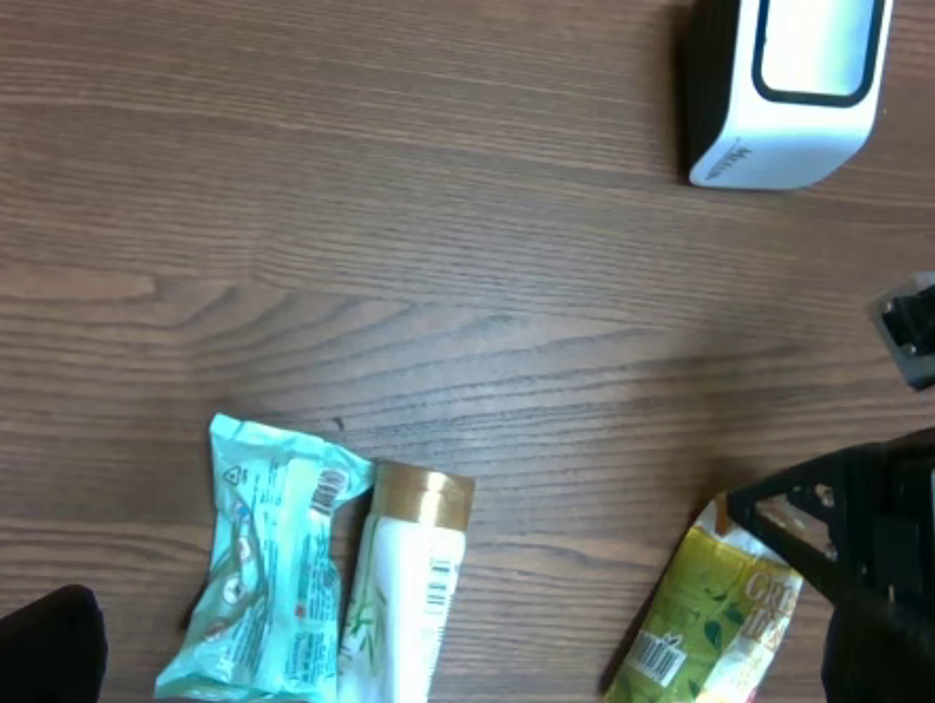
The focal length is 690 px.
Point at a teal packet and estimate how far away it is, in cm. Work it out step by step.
Pixel: (254, 657)
Edges: (242, 702), (299, 435)
Size in the image = sqrt((299 - 242)^2 + (702 - 435)^2) = 273 px
Physical size: about 12.2 cm
Distance = focal length * physical size / size in the image = 690 * 12.2 / 273 = 30.8 cm
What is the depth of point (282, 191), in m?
0.361
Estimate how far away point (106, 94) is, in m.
0.348
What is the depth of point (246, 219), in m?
0.356
